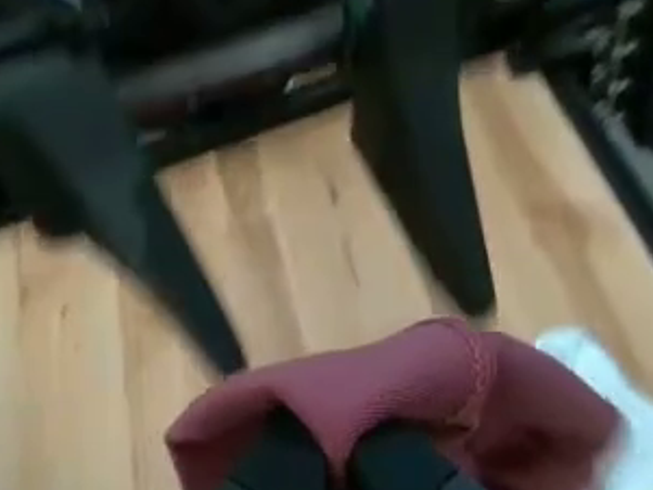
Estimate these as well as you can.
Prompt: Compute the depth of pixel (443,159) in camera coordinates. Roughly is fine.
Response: It's 16 centimetres away.

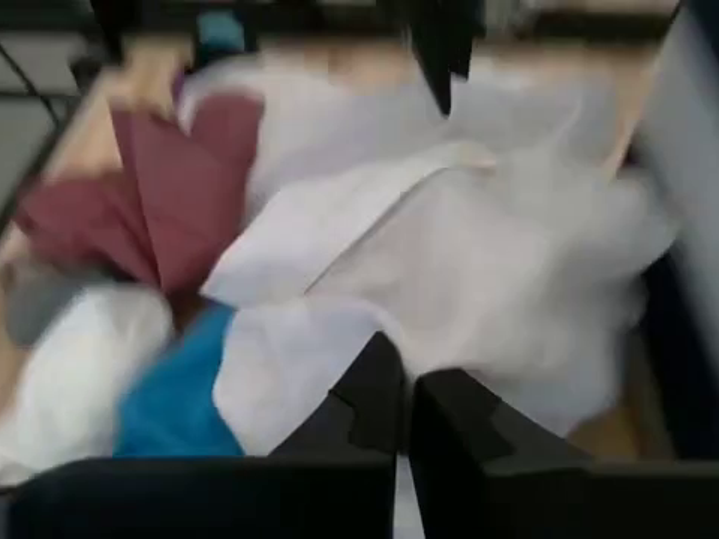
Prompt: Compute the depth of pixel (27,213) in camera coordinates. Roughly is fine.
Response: It's 31 centimetres away.

